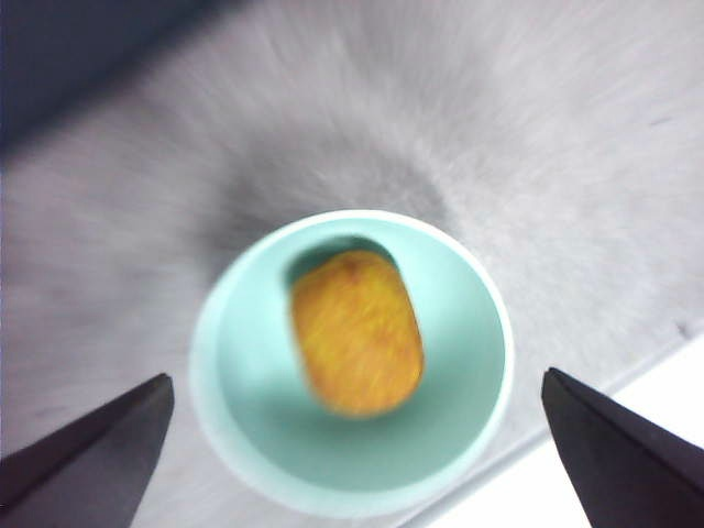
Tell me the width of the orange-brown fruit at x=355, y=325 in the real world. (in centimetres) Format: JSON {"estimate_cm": 4.8}
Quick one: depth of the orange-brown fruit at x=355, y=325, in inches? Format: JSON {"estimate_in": 7.7}
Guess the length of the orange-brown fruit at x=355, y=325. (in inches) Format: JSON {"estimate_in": 2.7}
